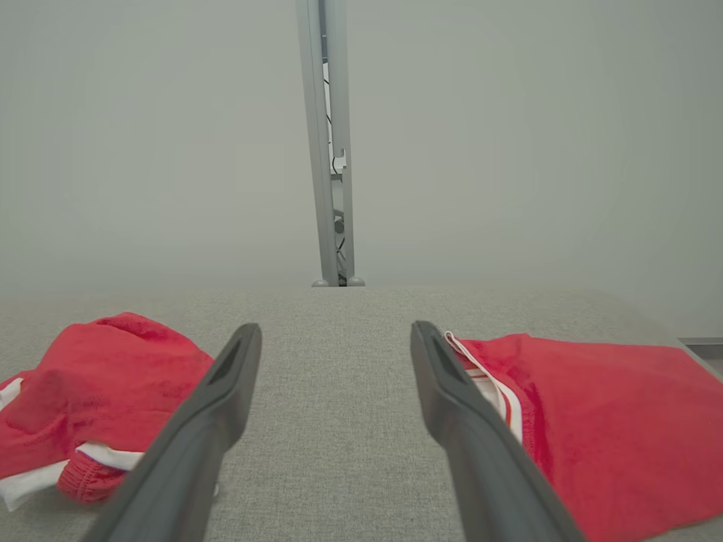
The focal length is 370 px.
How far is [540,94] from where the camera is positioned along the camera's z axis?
2.194 ft

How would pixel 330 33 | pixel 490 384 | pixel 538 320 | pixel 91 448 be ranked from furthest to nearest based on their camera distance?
pixel 330 33
pixel 538 320
pixel 490 384
pixel 91 448

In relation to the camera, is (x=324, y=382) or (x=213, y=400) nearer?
(x=213, y=400)

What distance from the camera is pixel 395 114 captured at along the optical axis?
2.245ft

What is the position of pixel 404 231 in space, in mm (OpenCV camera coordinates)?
(83, -80, 774)

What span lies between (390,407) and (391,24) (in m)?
0.611

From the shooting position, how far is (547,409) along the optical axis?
0.243 m

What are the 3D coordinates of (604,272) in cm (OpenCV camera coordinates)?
(49.8, 0.4, 80.1)

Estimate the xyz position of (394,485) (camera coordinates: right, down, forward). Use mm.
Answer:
(20, 135, 225)

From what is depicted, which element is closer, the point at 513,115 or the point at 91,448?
the point at 91,448

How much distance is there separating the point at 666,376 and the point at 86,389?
0.407 meters

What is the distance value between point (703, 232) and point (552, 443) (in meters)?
0.788

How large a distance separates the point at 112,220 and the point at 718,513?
3.050 feet

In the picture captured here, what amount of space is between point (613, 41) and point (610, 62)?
0.031 m

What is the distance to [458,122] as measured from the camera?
2.258 ft

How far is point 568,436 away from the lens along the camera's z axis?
8.95 inches

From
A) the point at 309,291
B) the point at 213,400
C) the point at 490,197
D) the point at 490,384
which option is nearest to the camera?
the point at 213,400

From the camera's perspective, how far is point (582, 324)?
1.339ft

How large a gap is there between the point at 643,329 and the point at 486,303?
6.37 inches

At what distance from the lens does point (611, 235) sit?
2.523 feet

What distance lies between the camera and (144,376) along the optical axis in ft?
0.768

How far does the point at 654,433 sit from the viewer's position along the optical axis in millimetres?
235

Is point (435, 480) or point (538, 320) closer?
point (435, 480)
